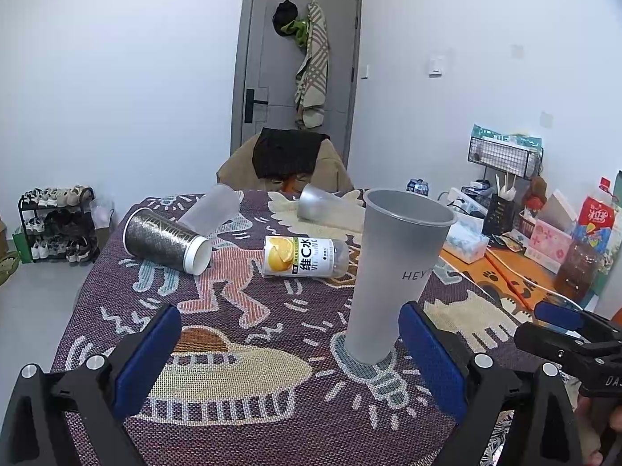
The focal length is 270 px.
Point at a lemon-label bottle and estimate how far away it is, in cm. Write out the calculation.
Location: (307, 257)
Endpoints: (263, 256), (348, 259)
Apparent span = sqrt((348 - 263)**2 + (259 - 256)**2) = 85 px
True span ~ 13.2 cm
Distance = focal length * true span / apparent span = 270 * 13.2 / 85 = 41.9 cm
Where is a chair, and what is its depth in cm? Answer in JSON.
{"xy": [238, 167], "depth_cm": 120.4}
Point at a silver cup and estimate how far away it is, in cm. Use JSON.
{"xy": [325, 204], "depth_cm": 61.7}
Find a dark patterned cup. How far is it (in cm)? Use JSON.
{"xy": [167, 242], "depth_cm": 38.9}
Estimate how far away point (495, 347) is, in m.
0.283
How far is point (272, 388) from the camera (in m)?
0.243
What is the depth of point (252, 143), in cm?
121.7
